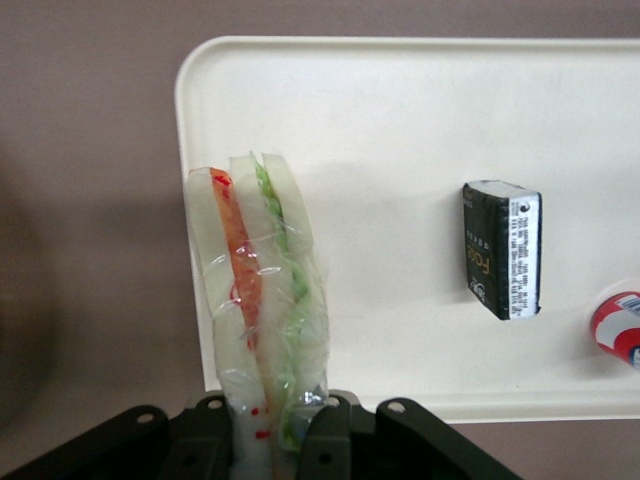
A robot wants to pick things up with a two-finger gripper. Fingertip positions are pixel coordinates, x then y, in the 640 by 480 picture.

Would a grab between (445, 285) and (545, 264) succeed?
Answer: Yes

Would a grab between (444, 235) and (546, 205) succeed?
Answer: Yes

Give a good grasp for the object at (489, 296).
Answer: [[438, 258], [552, 238]]

